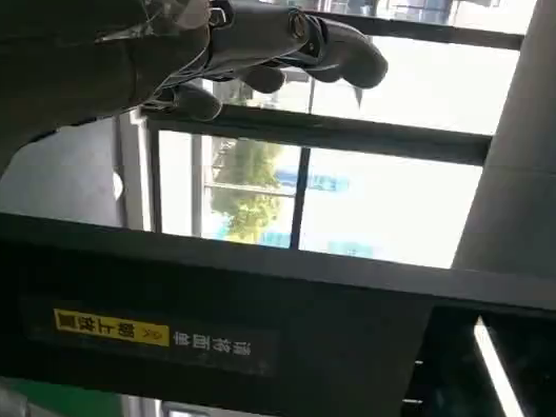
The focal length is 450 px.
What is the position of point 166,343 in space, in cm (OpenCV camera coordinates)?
(-8.6, 10.5, 35.3)

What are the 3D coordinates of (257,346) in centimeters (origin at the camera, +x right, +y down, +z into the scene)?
(-1.5, 10.4, 34.2)

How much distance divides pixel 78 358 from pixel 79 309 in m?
0.054

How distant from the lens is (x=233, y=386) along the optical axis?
36.4cm

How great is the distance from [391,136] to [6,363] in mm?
2299

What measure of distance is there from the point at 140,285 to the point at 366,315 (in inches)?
6.46

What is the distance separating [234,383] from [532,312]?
0.738ft

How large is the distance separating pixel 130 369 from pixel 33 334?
0.084 m

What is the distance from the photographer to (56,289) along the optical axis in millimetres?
343

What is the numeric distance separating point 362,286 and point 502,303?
0.307ft

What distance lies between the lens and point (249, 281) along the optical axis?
31.7cm

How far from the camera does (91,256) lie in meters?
0.325

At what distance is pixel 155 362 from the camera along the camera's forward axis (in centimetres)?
36.4

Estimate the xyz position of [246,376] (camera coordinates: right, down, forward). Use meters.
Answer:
(-0.024, 0.132, 0.357)

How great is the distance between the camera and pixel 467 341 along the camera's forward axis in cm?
31.5

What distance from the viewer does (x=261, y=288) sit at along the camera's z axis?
317 millimetres

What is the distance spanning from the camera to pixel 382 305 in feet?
1.018

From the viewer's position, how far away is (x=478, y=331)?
12.20 inches
